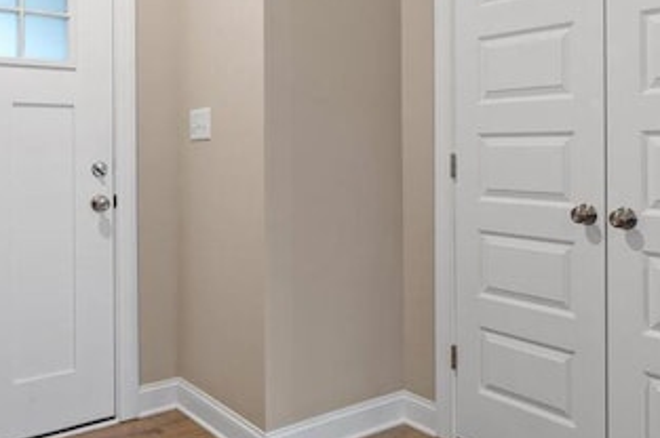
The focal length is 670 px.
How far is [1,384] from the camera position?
2.60 m

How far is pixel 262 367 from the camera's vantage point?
8.37 ft

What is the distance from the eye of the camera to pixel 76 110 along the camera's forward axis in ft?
8.80

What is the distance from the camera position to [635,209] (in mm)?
2094

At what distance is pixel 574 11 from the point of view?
2.17m

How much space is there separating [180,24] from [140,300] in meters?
1.23

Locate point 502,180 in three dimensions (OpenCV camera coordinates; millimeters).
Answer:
(625, -148, 2457)

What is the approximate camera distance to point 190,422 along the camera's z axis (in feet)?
9.56

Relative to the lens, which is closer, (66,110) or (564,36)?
(564,36)

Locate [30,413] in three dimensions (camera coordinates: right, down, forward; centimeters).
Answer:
(-117, 75, 267)

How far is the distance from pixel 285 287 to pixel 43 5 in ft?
4.84

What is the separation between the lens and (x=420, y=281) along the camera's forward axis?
2.83 metres

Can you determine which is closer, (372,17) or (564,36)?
(564,36)

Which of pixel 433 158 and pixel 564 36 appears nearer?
pixel 564 36

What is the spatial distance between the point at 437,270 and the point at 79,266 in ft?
4.77

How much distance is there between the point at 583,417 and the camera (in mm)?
2301

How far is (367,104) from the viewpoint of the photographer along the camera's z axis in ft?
8.97

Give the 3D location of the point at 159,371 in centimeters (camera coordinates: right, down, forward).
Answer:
(-76, 66, 303)

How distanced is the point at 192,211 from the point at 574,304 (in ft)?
5.15

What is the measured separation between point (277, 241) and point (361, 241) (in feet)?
1.33

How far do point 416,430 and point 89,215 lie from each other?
161 cm
